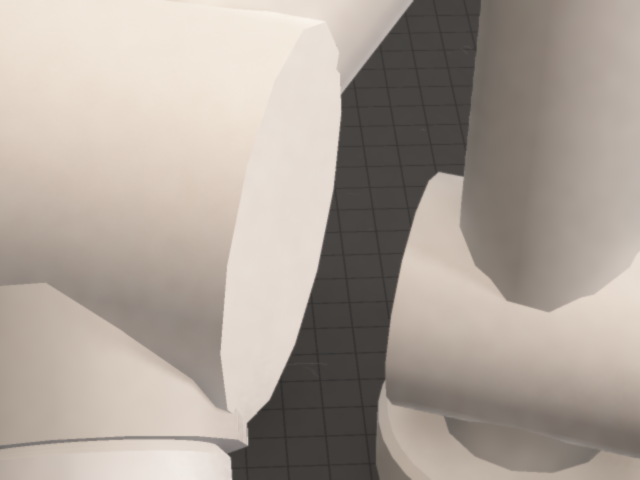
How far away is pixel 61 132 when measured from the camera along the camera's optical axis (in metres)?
0.456

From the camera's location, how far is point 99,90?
460mm

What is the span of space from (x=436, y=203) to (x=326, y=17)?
321mm

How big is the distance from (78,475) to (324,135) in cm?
11.8

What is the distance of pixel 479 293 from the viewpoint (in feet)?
2.636

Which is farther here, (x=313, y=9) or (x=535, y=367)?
(x=535, y=367)

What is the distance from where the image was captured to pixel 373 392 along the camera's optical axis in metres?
0.941

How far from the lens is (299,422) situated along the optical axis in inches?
36.38

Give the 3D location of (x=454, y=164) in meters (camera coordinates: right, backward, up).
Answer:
(0.074, -1.083, 0.041)

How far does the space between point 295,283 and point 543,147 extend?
0.255 m

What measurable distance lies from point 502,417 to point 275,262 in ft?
1.148

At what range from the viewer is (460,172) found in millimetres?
1077

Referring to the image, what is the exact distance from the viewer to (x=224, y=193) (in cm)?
44.8

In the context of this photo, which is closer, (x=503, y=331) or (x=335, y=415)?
(x=503, y=331)

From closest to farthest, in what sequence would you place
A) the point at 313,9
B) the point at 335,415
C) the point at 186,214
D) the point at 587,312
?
the point at 186,214 → the point at 313,9 → the point at 587,312 → the point at 335,415

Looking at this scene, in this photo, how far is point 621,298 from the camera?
2.603 ft

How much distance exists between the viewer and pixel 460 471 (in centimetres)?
85.3

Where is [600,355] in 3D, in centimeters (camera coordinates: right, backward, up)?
(11.2, -79.3, -4.6)

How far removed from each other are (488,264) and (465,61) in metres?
0.379

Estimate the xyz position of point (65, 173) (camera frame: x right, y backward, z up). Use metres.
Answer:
(-0.059, -0.456, 0.015)

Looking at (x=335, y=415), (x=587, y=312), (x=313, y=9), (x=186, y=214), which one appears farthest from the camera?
(x=335, y=415)

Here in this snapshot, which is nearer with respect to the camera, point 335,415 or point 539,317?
point 539,317

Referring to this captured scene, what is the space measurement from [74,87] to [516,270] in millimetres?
360
